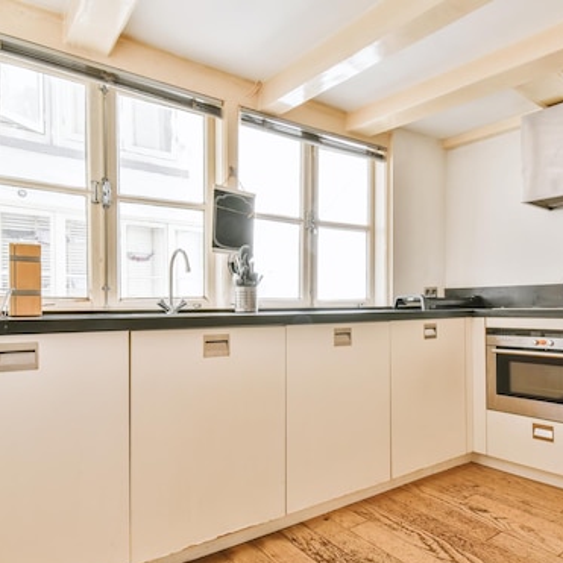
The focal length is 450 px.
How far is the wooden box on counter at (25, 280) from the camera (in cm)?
152.4
